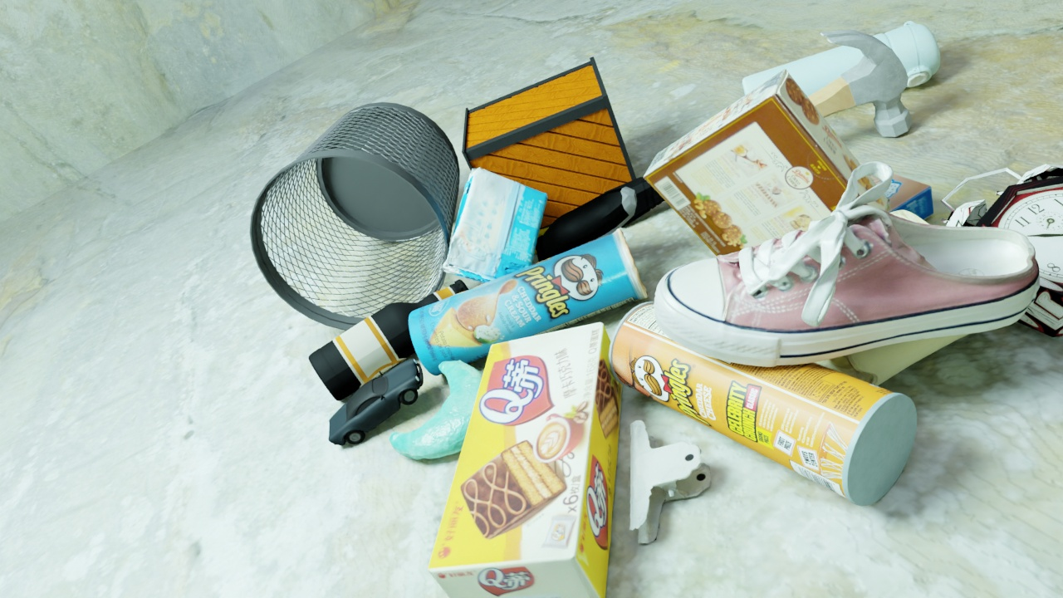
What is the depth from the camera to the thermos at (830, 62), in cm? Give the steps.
Edge pixels: (746, 93), (931, 31)
Actual size across the view ≈ 22.7 cm
Size in pixels = sqrt((931 - 746)^2 + (93 - 31)^2) = 195 px
Focal length ≈ 760 px
Distance from the camera = focal length * actual size / size in pixels = 760 * 22.7 / 195 = 88.5 cm
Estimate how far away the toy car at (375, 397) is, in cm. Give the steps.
Edge pixels: (328, 437), (421, 369)
Actual size across the view ≈ 11.2 cm
Size in pixels = sqrt((421 - 328)^2 + (437 - 369)^2) = 115 px
Distance from the camera = focal length * actual size / size in pixels = 760 * 11.2 / 115 = 74.0 cm
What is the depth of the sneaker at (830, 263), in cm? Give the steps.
Edge pixels: (655, 316), (1034, 248)
Actual size across the view ≈ 25.1 cm
Size in pixels = sqrt((1034 - 655)^2 + (316 - 248)^2) = 385 px
Distance from the camera = focal length * actual size / size in pixels = 760 * 25.1 / 385 = 49.5 cm
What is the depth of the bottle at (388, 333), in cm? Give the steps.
Edge pixels: (320, 379), (466, 285)
Actual size across the view ≈ 18.6 cm
Size in pixels = sqrt((466 - 320)^2 + (379 - 285)^2) = 174 px
Distance from the camera = focal length * actual size / size in pixels = 760 * 18.6 / 174 = 81.2 cm
